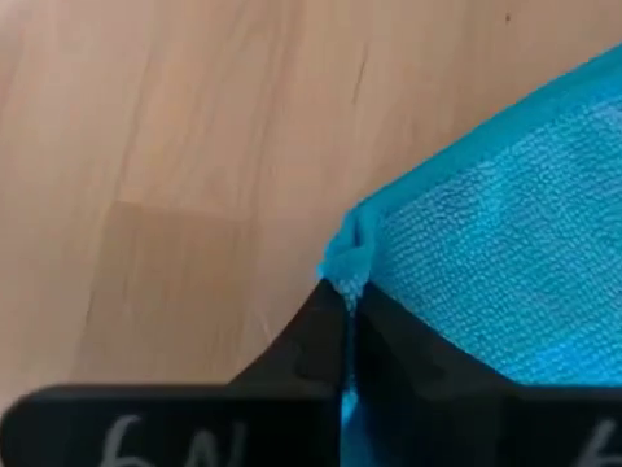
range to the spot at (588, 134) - 11.3 cm
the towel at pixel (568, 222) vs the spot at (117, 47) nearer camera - the towel at pixel (568, 222)
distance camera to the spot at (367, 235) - 11.2 cm
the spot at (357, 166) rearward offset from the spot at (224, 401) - 8.2 cm
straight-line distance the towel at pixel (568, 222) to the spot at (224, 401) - 10.9 cm
